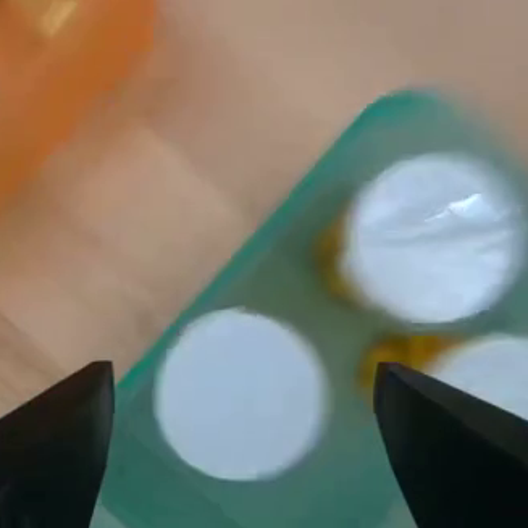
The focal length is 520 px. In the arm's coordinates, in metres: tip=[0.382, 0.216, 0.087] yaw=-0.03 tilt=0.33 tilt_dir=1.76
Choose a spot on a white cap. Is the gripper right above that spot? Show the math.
White cap: pixel (243, 380)
Where the gripper would land: (252, 357)
Offset right in the picture ≈ -0.003 m
Offset up in the picture ≈ -0.006 m
Picture right, in the arm's axes = (cos(yaw), sin(yaw)) = (cos(-0.03), sin(-0.03)) = (1.000, -0.030)
Picture up, in the arm's axes = (-sin(yaw), cos(yaw)) = (0.030, 1.000)
Move = offset right · picture right + offset up · picture up = -0.003 · (1.000, -0.030) + (-0.006) · (0.030, 1.000) = (-0.003, -0.006) m
New position = tip + move = (0.382, 0.216) + (-0.003, -0.006) = (0.379, 0.210) m
Distance to move = √((-0.003)² + (-0.006)²) = 0.007 m
Lined up (within 0.02 m)? 0.007 < 0.02, so yes
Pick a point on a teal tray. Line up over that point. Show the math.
Teal tray: pixel (289, 527)
Where the gripper would land: (252, 357)
Offset right in the picture ≈ 0.016 m
Offset up in the picture ≈ -0.080 m
Picture right, in the arm's axes = (cos(yaw), sin(yaw)) = (cos(-0.03), sin(-0.03)) = (1.000, -0.030)
Picture up, in the arm's axes = (-sin(yaw), cos(yaw)) = (0.030, 1.000)
Move = offset right · picture right + offset up · picture up = 0.016 · (1.000, -0.030) + (-0.080) · (0.030, 1.000) = (0.014, -0.080) m
New position = tip + move = (0.382, 0.216) + (0.014, -0.080) = (0.396, 0.136) m
Distance to move = √(0.014² + (-0.080)²) = 0.081 m
Lined up to begin with (within 0.02 m)? 0.081 ≥ 0.02, so no
